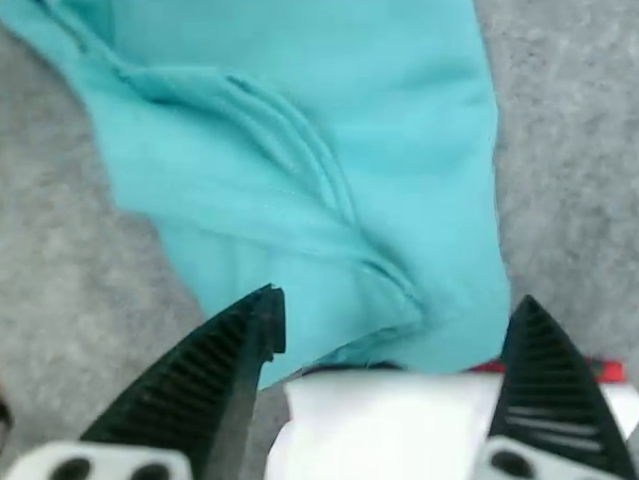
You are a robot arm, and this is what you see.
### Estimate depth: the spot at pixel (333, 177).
6.7in

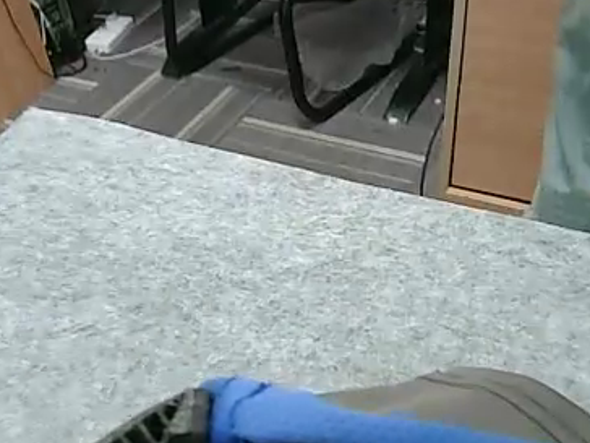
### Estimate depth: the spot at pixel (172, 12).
64.5in

